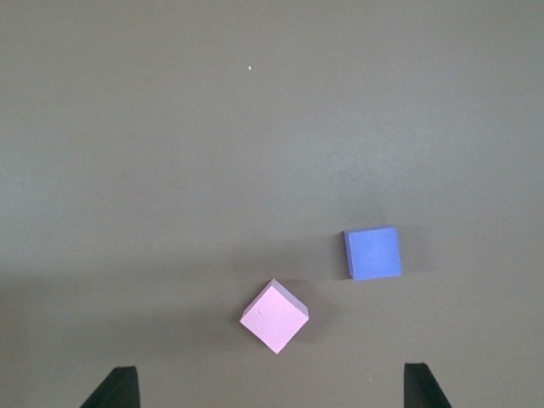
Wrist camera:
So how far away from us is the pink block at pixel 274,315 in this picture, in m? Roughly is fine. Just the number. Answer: 0.55
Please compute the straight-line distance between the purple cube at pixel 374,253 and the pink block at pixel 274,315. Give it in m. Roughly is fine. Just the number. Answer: 0.14
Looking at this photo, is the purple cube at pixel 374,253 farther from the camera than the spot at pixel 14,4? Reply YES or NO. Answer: NO
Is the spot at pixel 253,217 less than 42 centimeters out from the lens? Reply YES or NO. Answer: NO
